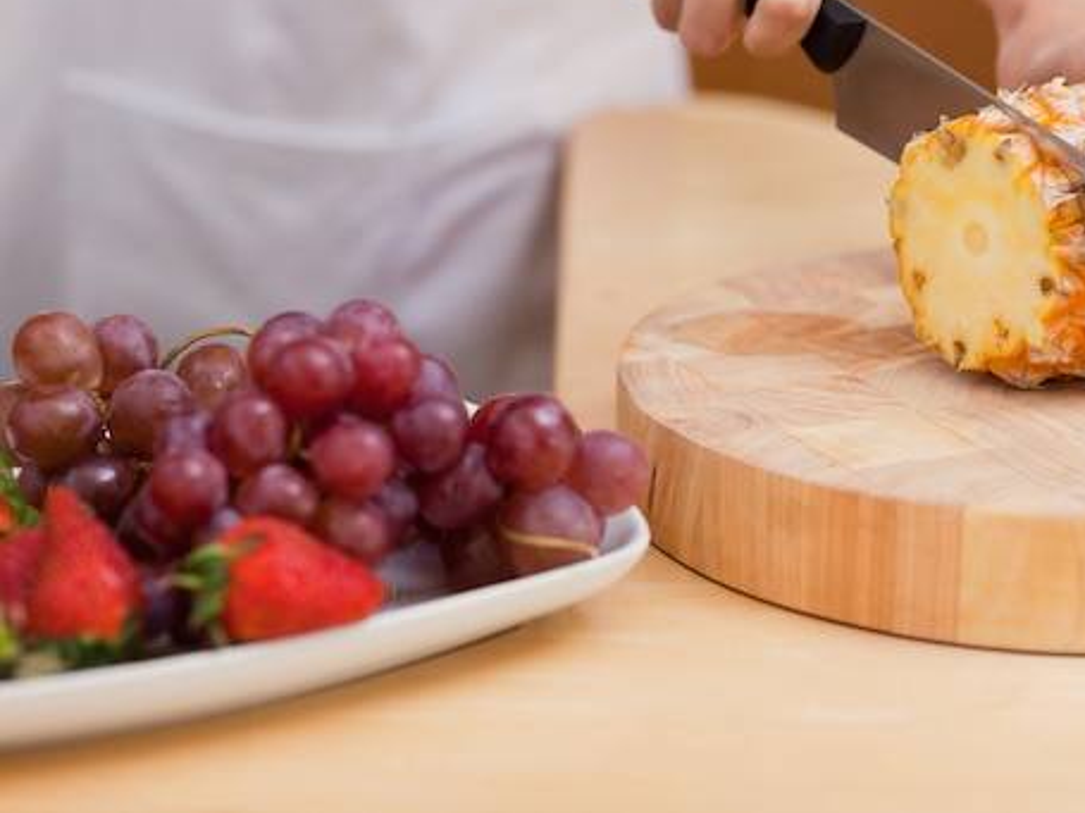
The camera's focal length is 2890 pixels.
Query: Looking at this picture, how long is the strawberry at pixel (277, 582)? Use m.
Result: 0.048 meters.
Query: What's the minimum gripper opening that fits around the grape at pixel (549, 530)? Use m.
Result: 0.020 meters.
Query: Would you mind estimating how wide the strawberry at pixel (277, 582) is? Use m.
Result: 0.028 meters.
